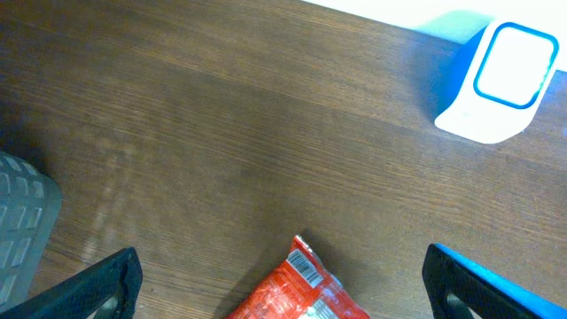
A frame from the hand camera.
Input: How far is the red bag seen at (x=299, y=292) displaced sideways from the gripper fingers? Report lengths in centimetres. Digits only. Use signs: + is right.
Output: 1.6
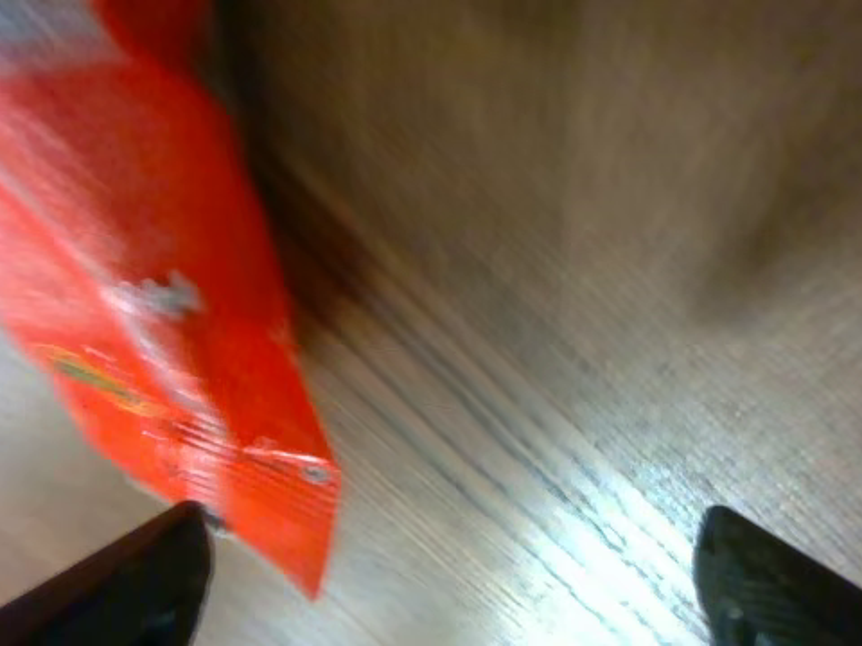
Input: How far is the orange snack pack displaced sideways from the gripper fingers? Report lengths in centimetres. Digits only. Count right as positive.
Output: -5.9
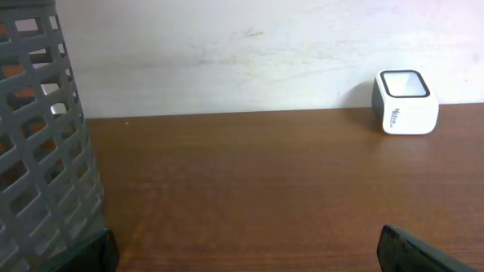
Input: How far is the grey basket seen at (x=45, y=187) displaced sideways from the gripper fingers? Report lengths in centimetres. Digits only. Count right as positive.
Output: -17.5
